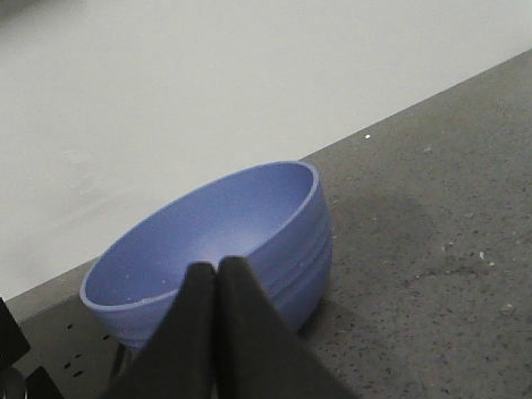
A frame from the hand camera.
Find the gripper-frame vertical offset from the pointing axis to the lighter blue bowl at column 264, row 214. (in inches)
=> down by 4.0 in
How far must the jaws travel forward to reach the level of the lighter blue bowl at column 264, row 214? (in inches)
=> 9.3 in
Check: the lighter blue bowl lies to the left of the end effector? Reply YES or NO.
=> NO
